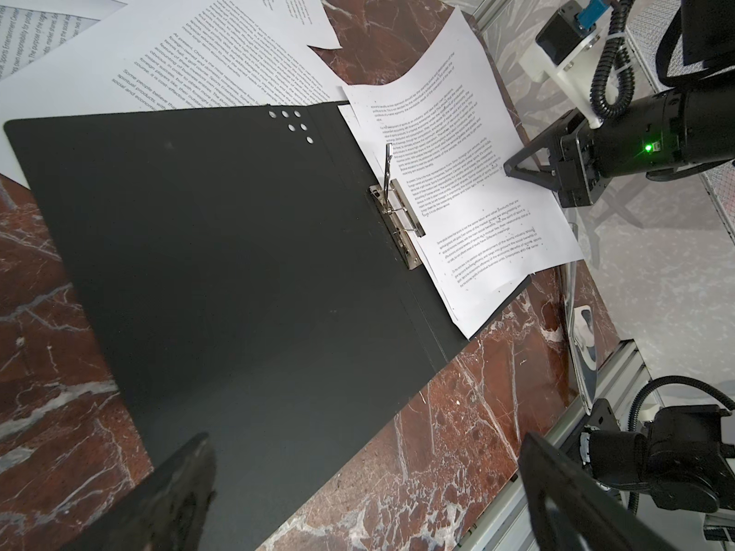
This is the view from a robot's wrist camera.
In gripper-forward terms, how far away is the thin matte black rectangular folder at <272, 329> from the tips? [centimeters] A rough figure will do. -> Roughly 15 centimeters
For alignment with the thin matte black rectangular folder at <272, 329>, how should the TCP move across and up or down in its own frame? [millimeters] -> 74 millimeters left, 63 millimeters down
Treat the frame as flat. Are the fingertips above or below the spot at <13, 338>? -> Below
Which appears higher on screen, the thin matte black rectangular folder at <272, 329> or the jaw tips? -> The thin matte black rectangular folder at <272, 329>
